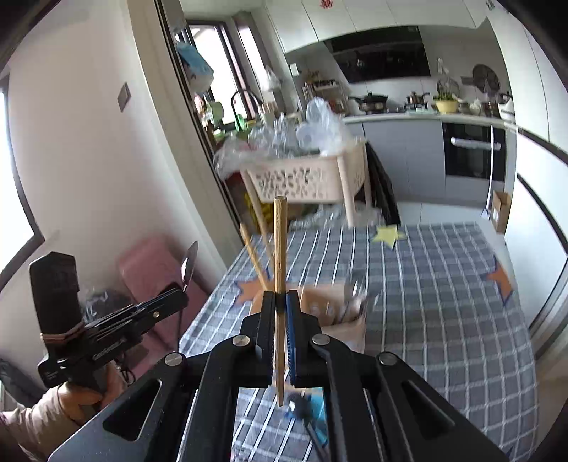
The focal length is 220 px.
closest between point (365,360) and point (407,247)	point (365,360)
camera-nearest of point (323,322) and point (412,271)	point (323,322)
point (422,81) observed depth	49.3 inches
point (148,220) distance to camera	40.8 inches
